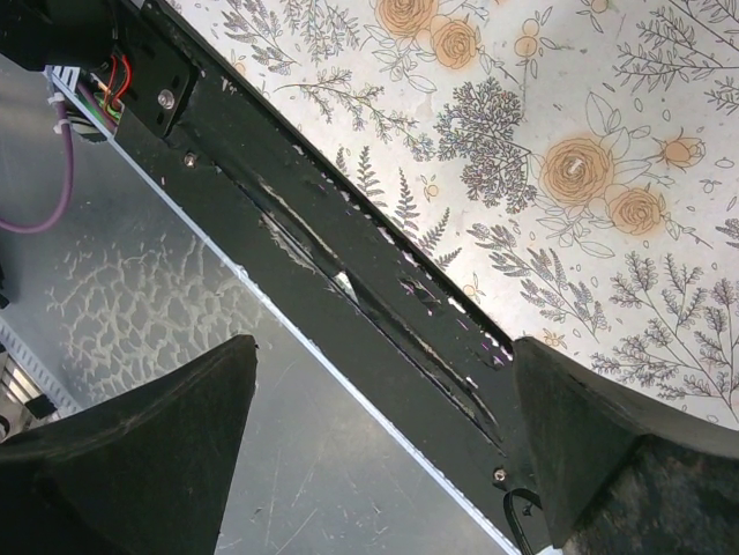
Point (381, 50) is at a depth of 32.4 centimetres.
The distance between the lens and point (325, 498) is 47.1 centimetres.
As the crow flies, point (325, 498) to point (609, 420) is 43.9 centimetres.
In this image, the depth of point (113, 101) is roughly 43.5 centimetres.
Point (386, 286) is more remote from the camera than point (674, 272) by 9.0 centimetres.
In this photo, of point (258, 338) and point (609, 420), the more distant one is point (258, 338).
